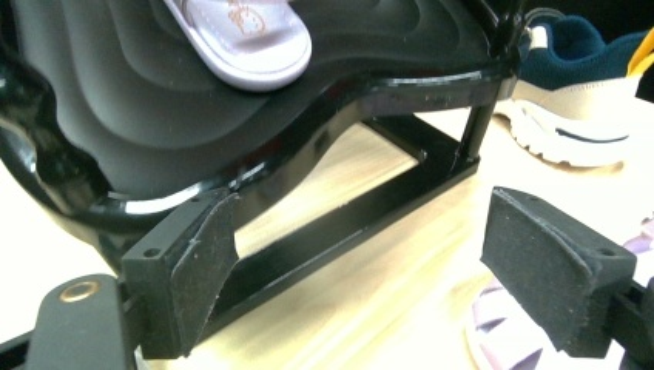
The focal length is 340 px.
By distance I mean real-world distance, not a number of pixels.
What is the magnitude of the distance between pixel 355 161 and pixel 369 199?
0.196 ft

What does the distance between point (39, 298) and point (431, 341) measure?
23.1 cm

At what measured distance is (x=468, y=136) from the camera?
26.8cm

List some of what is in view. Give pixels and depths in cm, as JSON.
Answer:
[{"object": "shelved sandal", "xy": [239, 34], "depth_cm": 15.3}]

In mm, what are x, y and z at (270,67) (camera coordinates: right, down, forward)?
(-26, -54, 153)

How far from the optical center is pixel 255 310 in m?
0.196

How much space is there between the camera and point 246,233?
0.238m

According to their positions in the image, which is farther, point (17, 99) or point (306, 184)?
point (306, 184)

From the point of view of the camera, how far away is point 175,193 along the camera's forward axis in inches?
4.57

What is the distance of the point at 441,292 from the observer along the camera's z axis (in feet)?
0.674

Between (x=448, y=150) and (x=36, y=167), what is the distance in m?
0.271

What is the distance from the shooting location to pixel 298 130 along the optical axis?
0.141 metres

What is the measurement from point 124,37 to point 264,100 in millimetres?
70

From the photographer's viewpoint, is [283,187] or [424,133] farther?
[424,133]

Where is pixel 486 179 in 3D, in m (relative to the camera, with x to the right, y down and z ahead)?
(0.133, -0.005, 0.279)

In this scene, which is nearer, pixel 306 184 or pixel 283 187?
pixel 283 187

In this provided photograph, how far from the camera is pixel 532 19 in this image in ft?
1.024

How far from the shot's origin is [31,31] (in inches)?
5.62
